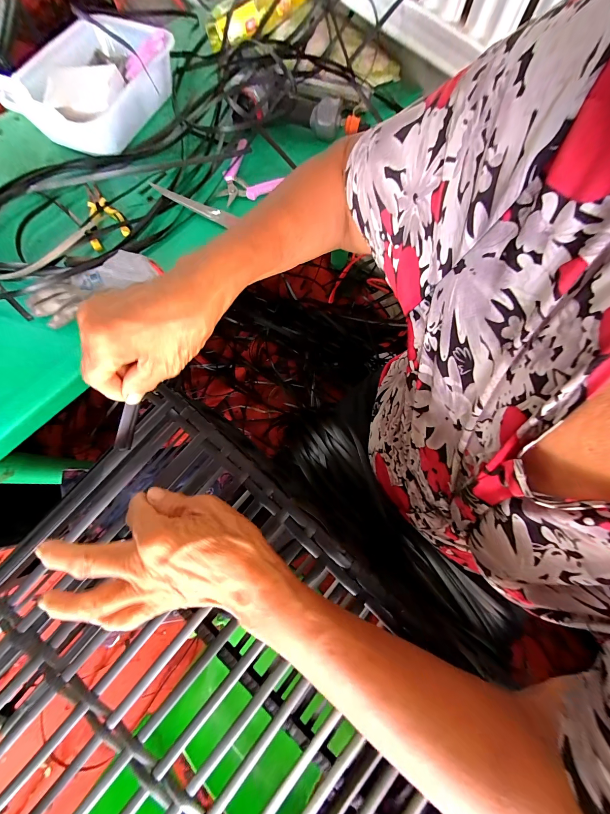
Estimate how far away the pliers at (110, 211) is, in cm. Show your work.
Edge pixels: (96, 186), (96, 252)
Physical size parallel to the image plane ≈ 10.9 cm
Apparent size = 252 - 186 = 66 px
Focal length ≈ 280 px
Distance from the camera = focal length · physical size / apparent size = 280 · 10.9 / 66 = 46.2 cm
